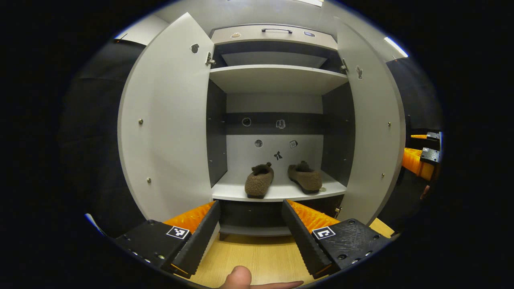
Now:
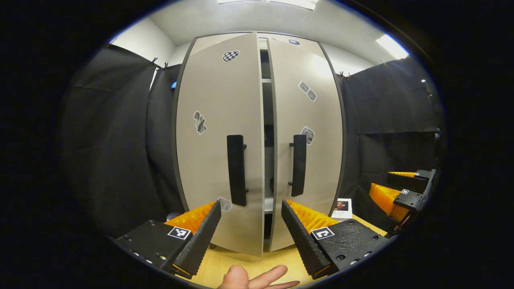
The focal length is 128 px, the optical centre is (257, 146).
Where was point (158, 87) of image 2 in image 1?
hidden
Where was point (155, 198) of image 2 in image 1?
hidden
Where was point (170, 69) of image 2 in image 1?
hidden
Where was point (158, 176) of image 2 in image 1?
hidden
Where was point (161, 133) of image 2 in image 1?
hidden
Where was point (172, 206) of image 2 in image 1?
hidden
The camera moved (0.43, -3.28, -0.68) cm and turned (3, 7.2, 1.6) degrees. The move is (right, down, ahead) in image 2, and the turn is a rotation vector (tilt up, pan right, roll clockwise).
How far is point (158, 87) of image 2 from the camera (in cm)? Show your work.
Match in image 1: hidden, so can't triangulate
Estimated depth ≈ 62.7 cm
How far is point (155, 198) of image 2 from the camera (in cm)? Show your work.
Match in image 1: hidden, so can't triangulate
Estimated depth ≈ 65.2 cm
